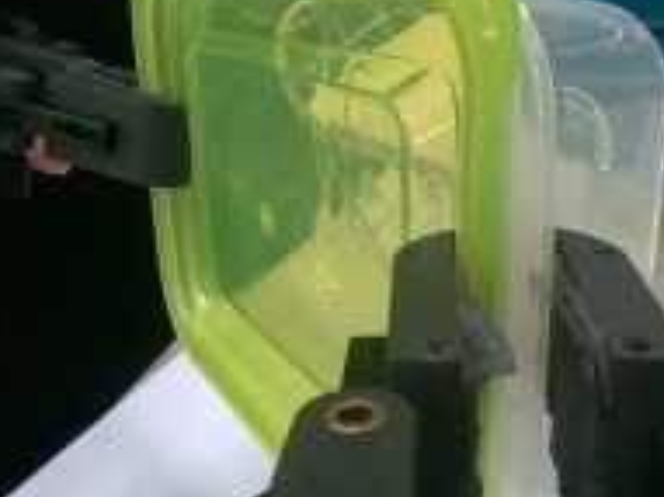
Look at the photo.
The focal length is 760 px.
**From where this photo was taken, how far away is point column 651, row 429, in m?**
About 0.072 meters

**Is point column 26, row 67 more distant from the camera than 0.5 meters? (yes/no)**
No

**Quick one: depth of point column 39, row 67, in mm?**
About 232 millimeters

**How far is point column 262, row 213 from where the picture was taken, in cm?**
About 21.1 centimeters

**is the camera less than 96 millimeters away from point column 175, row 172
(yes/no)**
No

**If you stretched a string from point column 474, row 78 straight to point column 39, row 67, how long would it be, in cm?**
About 17.6 centimeters

